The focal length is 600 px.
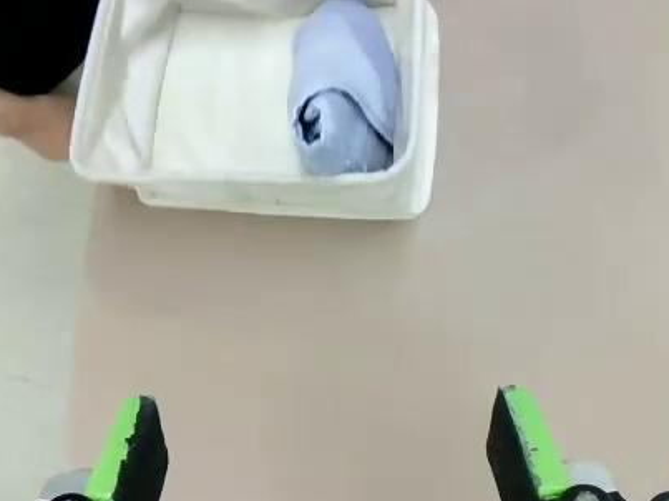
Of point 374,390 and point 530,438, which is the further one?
point 374,390

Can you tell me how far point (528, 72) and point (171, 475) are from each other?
508 millimetres

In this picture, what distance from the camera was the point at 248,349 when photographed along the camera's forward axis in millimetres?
535

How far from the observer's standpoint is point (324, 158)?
35.8 centimetres

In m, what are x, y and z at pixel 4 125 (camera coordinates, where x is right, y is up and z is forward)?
(-0.374, 0.142, 0.600)

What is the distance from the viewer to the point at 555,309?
1.634 feet

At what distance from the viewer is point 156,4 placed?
52.9 cm

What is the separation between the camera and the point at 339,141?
1.191ft

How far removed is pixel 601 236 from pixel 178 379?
408 mm

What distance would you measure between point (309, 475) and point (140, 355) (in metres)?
0.196

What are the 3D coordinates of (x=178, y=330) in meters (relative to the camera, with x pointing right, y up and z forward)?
(-0.146, -0.076, 0.547)

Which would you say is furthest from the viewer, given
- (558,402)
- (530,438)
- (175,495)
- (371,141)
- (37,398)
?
(37,398)

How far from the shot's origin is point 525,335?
49.9cm

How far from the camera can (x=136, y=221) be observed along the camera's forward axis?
567 mm

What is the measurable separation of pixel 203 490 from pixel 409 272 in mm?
278

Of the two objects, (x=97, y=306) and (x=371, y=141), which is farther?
(x=97, y=306)

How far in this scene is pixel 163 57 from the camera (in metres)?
0.575

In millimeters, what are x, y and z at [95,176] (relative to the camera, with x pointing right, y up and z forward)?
(-189, 59, 449)

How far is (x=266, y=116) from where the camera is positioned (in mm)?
553

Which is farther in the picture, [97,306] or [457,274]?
[97,306]

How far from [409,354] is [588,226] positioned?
0.640ft

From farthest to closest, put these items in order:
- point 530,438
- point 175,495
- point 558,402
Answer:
1. point 175,495
2. point 558,402
3. point 530,438

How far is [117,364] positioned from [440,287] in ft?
1.038
